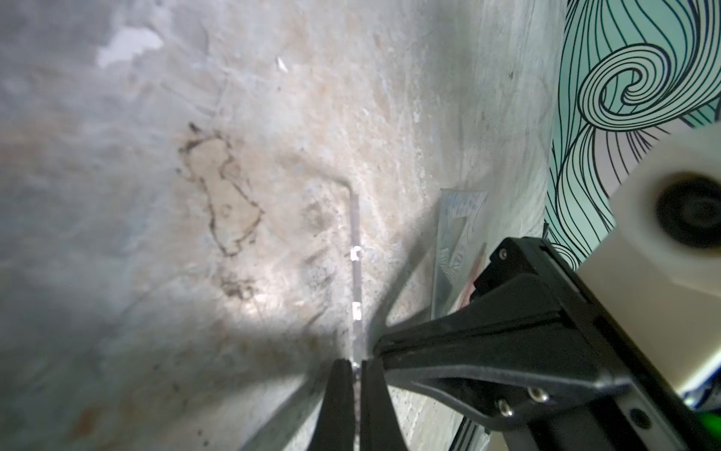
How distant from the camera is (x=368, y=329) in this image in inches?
4.34

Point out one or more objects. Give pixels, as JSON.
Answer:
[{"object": "clear ruler", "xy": [355, 250]}]

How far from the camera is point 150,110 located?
0.160 feet

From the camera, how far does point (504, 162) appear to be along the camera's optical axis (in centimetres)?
23.1

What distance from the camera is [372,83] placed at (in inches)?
3.63

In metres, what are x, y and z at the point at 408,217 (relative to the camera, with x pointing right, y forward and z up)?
(0.026, 0.122, 0.006)

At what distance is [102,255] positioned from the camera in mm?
47

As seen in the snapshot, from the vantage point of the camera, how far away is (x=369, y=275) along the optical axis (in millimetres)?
106

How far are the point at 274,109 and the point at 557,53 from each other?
18.11 inches

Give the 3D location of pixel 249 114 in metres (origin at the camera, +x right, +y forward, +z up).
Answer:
(-0.026, 0.062, 0.027)

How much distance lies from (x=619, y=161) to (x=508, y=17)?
417 millimetres

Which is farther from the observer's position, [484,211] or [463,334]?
[484,211]

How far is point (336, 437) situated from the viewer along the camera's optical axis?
0.061m

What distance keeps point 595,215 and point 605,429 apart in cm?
52.1

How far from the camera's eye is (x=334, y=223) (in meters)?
0.088

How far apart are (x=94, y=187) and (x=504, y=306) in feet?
0.464

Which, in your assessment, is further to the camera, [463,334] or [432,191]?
[432,191]
